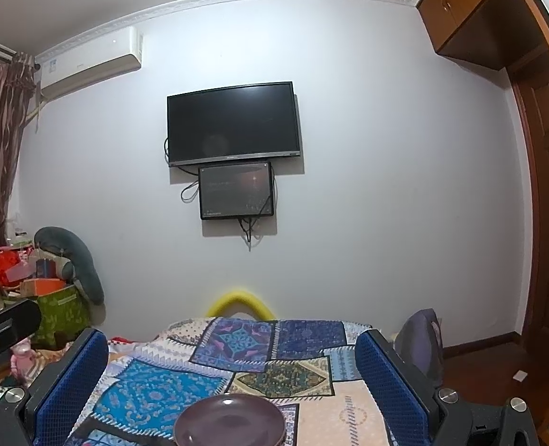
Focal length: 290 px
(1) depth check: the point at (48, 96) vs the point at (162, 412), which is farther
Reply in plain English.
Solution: It's the point at (48, 96).
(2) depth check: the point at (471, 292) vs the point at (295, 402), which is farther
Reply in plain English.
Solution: It's the point at (471, 292).
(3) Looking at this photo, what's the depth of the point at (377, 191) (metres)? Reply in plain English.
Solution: It's about 1.58 metres away.
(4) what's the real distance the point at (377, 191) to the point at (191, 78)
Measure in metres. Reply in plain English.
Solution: Somewhere around 1.27 metres.
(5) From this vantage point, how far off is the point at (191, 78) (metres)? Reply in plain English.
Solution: The depth is 1.60 metres.
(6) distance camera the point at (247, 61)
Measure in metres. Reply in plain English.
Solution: The depth is 1.59 metres.
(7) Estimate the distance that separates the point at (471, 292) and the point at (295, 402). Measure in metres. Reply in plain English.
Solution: Roughly 1.66 metres.
